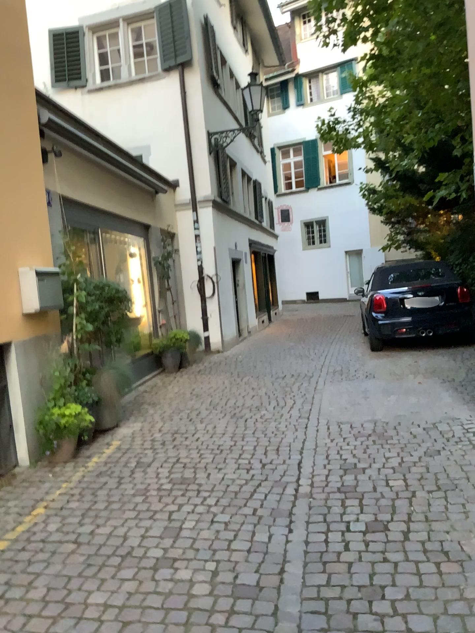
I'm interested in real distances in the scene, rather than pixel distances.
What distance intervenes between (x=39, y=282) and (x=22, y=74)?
1733mm

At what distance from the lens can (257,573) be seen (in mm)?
2426

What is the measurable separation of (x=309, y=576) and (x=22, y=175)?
3660 millimetres

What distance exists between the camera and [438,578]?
2268mm

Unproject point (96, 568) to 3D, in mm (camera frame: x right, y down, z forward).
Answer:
(-682, 1264, 2578)

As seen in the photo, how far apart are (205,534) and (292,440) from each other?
1688 millimetres

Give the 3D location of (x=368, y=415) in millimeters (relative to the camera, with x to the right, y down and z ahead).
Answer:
(1217, 975, 4871)

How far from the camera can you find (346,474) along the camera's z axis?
3520mm

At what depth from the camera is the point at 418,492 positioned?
313 cm

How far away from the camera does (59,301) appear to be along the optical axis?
4.58 metres

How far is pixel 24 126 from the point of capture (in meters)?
4.36

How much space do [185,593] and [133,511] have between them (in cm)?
97

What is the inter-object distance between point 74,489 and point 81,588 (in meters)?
1.27

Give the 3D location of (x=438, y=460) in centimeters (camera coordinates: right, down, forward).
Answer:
(137, 102, 359)

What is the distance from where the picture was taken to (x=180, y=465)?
3977mm

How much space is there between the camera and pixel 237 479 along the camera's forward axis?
142 inches

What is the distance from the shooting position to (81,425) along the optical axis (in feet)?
14.2
